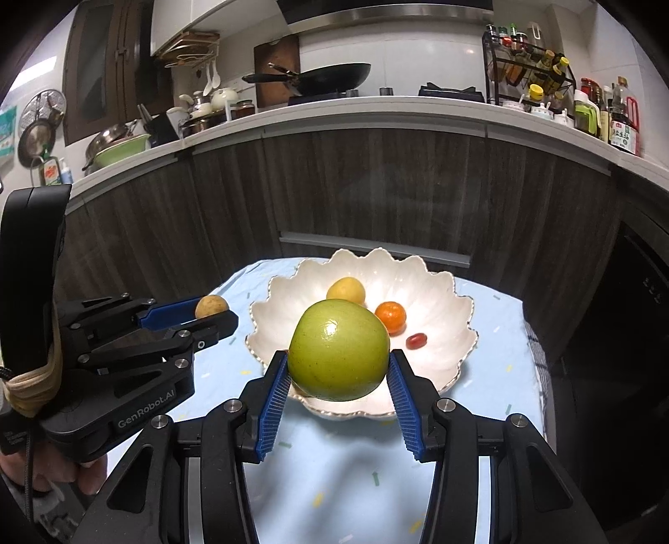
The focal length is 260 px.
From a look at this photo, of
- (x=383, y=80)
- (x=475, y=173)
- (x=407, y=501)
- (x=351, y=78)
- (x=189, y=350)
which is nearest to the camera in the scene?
(x=189, y=350)

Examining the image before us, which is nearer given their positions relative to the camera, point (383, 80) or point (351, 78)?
point (351, 78)

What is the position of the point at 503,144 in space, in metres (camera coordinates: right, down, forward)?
(0.360, -0.312, 0.413)

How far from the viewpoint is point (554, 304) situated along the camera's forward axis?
54.9cm

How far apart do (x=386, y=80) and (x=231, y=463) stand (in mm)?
1234

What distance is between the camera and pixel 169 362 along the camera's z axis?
0.10 metres

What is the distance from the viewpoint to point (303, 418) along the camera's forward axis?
0.26m

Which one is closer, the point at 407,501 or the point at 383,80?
the point at 407,501

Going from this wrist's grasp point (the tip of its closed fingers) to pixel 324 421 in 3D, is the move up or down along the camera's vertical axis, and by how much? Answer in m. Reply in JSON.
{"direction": "down", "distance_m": 0.110}

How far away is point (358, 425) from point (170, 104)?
5.716ft

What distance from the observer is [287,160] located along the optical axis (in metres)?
0.65

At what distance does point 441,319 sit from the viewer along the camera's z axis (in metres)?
0.33

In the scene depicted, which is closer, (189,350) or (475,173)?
(189,350)

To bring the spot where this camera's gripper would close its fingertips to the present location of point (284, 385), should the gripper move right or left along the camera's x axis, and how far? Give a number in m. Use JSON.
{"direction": "left", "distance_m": 0.024}

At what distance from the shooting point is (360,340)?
0.10m

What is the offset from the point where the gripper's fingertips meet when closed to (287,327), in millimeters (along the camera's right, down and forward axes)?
(-72, 17, 227)

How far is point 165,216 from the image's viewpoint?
0.75 meters

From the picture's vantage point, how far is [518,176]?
0.43m

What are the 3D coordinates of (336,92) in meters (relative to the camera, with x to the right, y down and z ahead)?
(-0.005, -0.637, 0.663)

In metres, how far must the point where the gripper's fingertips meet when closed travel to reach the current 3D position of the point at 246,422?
0.07

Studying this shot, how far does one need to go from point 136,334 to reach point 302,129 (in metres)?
0.86

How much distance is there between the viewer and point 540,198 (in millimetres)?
435

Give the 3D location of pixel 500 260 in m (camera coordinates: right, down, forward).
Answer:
(0.418, -0.074, 0.569)

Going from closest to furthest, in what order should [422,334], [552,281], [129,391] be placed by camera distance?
[129,391], [422,334], [552,281]

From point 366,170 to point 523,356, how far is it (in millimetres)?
522

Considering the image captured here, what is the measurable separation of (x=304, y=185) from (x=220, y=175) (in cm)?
33.3

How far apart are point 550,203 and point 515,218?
0.345 feet
